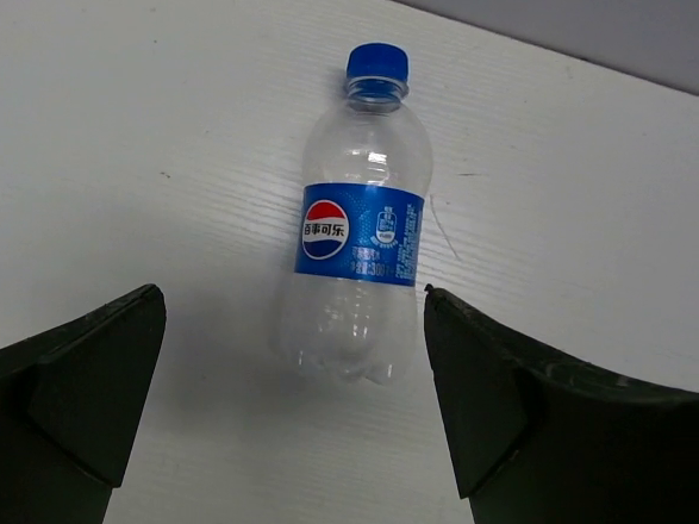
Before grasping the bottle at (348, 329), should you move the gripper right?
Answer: yes
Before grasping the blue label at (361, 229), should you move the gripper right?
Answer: yes
